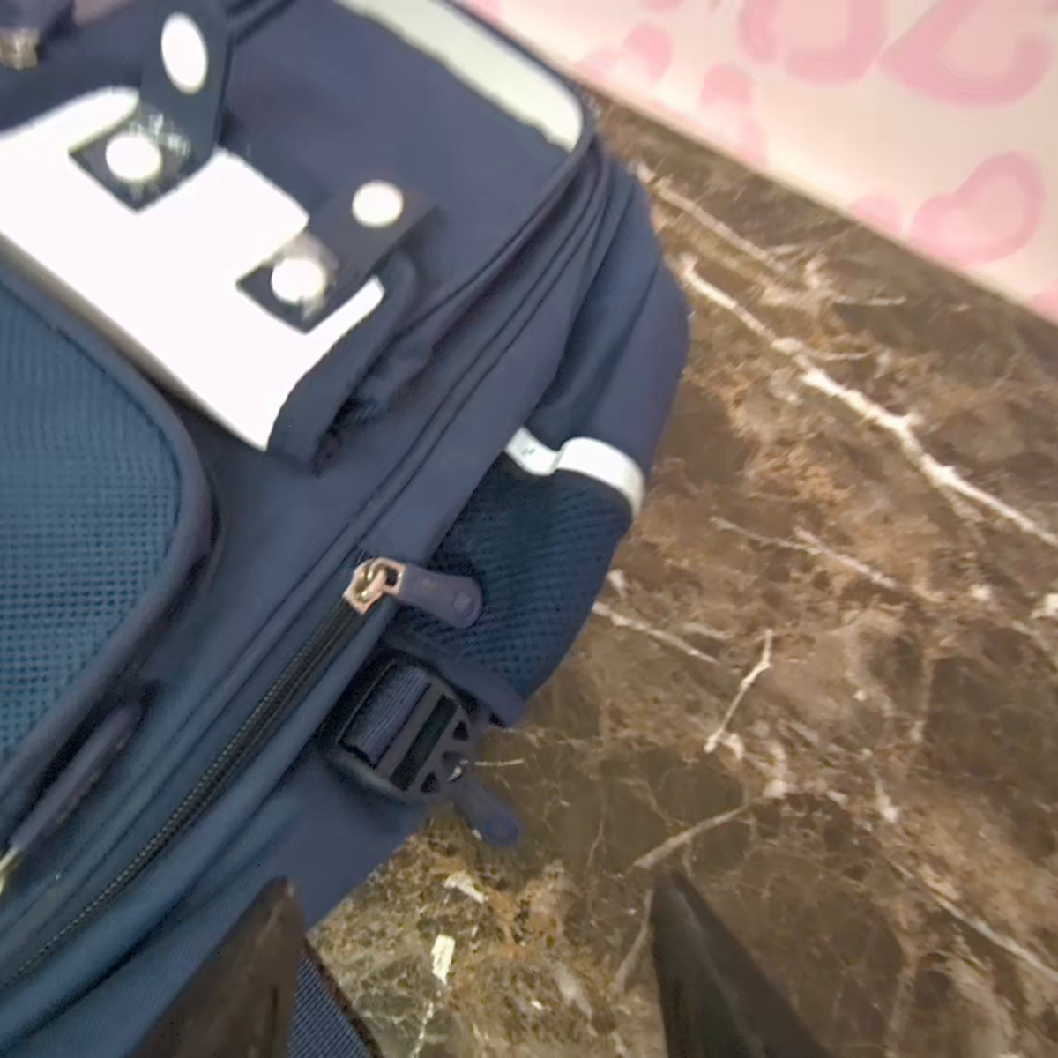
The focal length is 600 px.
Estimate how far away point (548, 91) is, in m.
0.22
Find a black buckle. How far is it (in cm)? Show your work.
Position in the image: (428, 755)
Endpoints: (347, 695), (463, 772)
Apparent size = sqrt((463 - 347)**2 + (772 - 695)**2) = 139 px
Physical size ~ 3.8 cm
Depth = focal length * physical size / apparent size = 600 * 3.8 / 139 = 16.4 cm
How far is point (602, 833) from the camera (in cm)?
20.5
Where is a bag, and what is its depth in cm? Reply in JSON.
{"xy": [82, 648], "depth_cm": 10.9}
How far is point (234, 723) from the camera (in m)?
0.14
